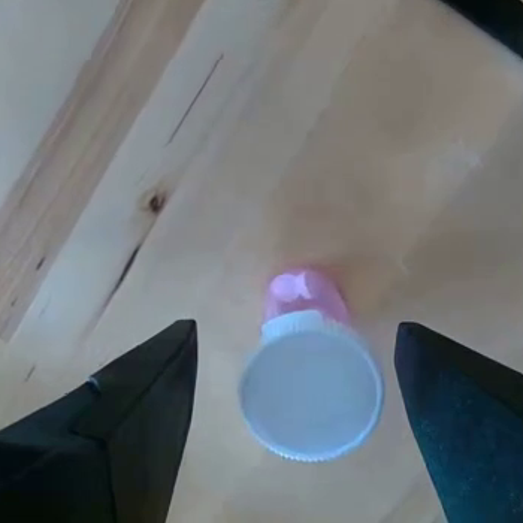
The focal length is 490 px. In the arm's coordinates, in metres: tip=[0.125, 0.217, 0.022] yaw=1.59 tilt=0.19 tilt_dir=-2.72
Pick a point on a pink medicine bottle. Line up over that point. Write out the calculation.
Pink medicine bottle: at (311, 392)
Going straight down, the gripper lands at: (306, 345)
Error right in the image ≈ 0.001 m
Error up in the image ≈ -0.001 m
Image right, in the arm's axes = (cos(yaw), sin(yaw)) = (cos(1.59), sin(1.59)) = (-0.019, 1.000)
Image up, in the arm's axes = (-sin(yaw), cos(yaw)) = (-1.000, -0.019)
Move = error right * image right + error up * image up = 0.001 * (-0.019, 1.000) + (-0.001) * (-1.000, -0.019) = (0.001, 0.001) m
Goal = tip + move = (0.125, 0.217) + (0.001, 0.001) = (0.126, 0.218) m
Distance to move = sqrt(0.001^2 + 0.001^2) = 0.001 m
Already lined up (within 0.02 m)? 0.001 < 0.02, so yes
